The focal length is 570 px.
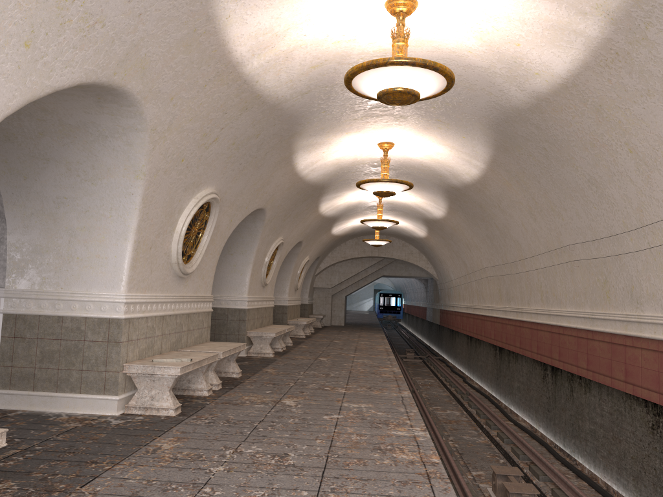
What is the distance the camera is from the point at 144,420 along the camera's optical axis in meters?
5.60

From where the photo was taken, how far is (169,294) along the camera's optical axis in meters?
7.24

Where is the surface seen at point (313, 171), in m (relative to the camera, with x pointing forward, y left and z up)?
(10.79, 0.35, 1.45)

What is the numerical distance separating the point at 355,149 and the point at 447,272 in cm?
1166

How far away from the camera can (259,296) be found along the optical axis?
13258 mm

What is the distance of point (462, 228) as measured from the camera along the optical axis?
1446cm

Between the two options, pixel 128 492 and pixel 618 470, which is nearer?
pixel 128 492

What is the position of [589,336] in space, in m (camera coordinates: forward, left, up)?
(7.99, -3.59, -1.23)

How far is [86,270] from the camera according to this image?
5963mm

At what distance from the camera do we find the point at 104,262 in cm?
596

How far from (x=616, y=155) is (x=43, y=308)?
6163 mm

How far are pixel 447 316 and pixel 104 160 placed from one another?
18.4 meters

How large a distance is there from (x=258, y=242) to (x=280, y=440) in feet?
22.8

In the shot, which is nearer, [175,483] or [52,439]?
[175,483]

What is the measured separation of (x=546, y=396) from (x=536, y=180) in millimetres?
4108

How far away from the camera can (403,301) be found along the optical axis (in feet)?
165

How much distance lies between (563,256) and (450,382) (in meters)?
8.02

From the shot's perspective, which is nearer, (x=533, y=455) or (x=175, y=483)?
(x=175, y=483)

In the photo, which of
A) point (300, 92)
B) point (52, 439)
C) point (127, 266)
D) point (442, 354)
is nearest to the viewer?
point (52, 439)

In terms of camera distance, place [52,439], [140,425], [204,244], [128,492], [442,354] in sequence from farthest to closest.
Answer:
[442,354] > [204,244] > [140,425] > [52,439] > [128,492]

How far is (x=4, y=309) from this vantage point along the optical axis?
19.6ft

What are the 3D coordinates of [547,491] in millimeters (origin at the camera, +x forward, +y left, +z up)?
(7152, -2690, -3028)

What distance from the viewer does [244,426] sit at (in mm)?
5527
